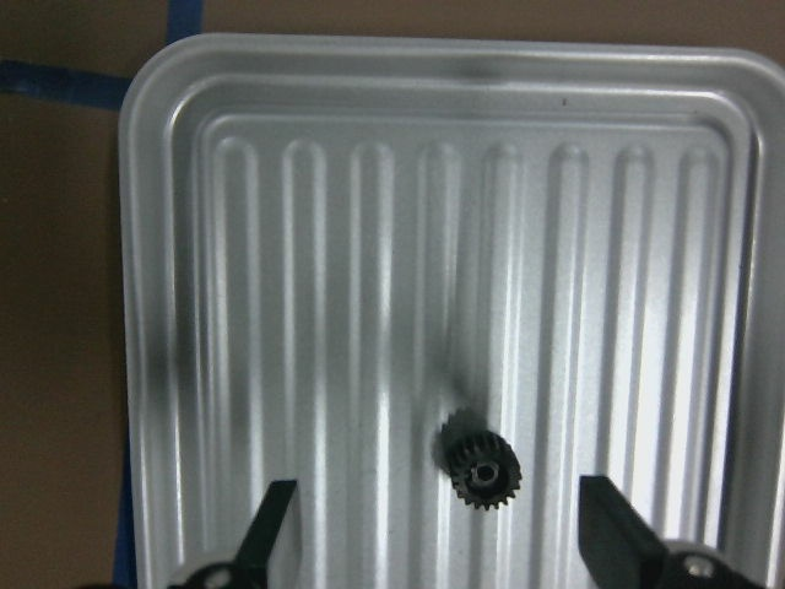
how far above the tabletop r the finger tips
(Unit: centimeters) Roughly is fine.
3 cm
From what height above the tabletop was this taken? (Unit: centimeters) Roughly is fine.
18 cm
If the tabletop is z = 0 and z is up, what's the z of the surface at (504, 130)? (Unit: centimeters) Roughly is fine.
0 cm
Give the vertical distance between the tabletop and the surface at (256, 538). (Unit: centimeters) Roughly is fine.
7 cm
